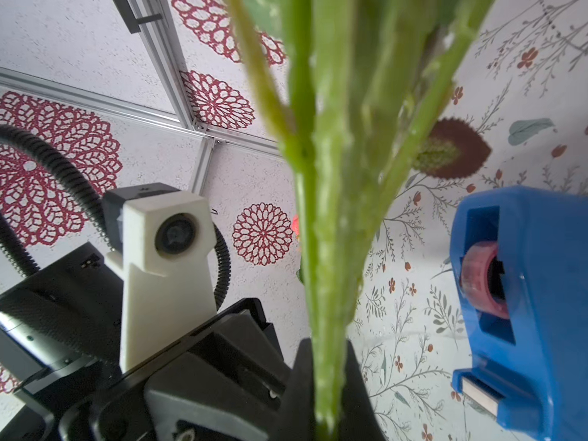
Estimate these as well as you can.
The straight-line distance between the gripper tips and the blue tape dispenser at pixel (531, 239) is 4 in.
